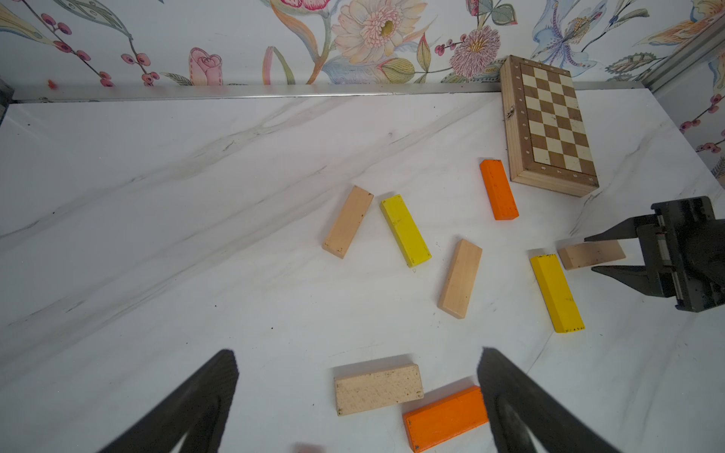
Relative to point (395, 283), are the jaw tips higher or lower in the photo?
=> The jaw tips are lower in the photo.
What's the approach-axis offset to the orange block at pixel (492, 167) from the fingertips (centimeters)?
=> That'd be 31.0 cm.
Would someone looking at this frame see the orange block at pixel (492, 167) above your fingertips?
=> Yes.
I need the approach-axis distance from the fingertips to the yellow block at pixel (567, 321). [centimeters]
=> The yellow block at pixel (567, 321) is 15.9 cm ahead.
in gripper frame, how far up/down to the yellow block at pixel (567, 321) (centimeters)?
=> The gripper's vertical error to the yellow block at pixel (567, 321), expressed in its own frame, is 15.2 cm down.
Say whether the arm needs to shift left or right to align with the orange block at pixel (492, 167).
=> That's right.
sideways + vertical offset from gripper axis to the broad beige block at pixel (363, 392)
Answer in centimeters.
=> In the tool frame, pointing the fingers straight at the broad beige block at pixel (363, 392) calls for a shift of 0.5 cm to the right and 16.7 cm down.
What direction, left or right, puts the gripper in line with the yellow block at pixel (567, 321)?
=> The yellow block at pixel (567, 321)? right.
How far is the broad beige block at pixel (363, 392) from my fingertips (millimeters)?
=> Around 190 mm to the broad beige block at pixel (363, 392).
